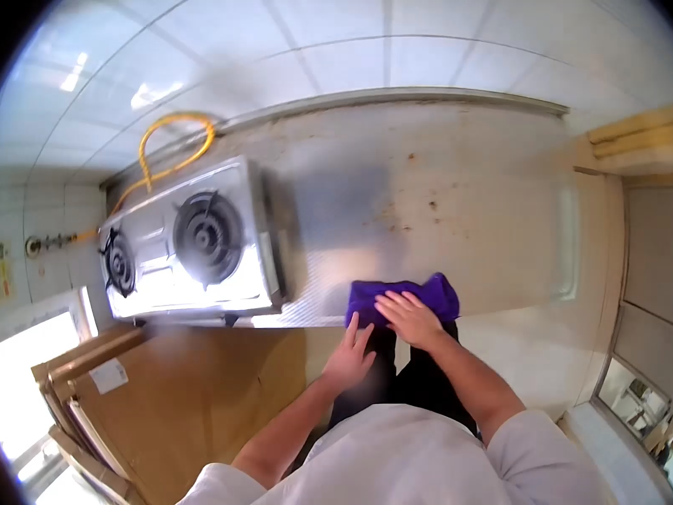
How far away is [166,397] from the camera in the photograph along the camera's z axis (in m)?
0.61

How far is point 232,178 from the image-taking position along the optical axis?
0.53 m

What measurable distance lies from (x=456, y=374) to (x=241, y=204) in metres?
0.56

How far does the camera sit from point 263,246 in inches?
21.82

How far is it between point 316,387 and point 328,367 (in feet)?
0.17

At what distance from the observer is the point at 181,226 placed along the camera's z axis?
1.864ft

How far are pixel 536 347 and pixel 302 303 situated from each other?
2.30 metres

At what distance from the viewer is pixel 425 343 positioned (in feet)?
1.67

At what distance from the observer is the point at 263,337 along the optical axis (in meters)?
1.02

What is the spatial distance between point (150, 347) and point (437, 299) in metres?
0.85

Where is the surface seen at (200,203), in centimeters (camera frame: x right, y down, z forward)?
(-32.5, -11.8, 54.9)

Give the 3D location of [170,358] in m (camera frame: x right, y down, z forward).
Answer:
(-0.520, 0.315, 0.630)

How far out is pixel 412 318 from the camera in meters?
0.54

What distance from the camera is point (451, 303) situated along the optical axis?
57.2 centimetres

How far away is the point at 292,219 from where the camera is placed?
0.62 metres

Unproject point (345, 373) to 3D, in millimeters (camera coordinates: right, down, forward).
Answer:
(15, 245, 486)
